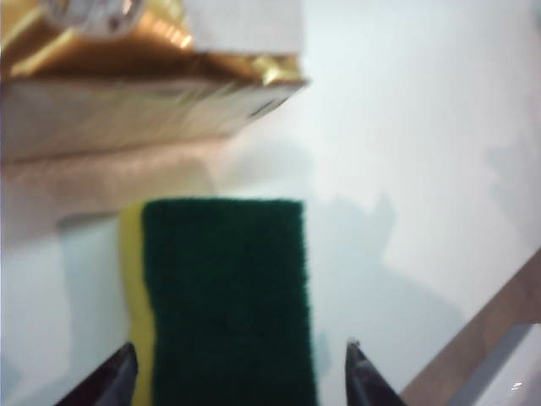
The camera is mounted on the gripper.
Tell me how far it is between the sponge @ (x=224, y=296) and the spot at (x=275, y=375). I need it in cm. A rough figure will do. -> 4 centimetres or so.
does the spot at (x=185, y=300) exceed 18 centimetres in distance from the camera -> nope
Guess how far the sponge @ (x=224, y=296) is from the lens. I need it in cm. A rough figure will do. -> Looks like 14 centimetres.
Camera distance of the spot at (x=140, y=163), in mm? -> Roughly 151 millimetres from the viewpoint.
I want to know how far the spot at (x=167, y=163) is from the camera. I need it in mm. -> The depth is 158 millimetres.
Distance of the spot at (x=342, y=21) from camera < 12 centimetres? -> nope
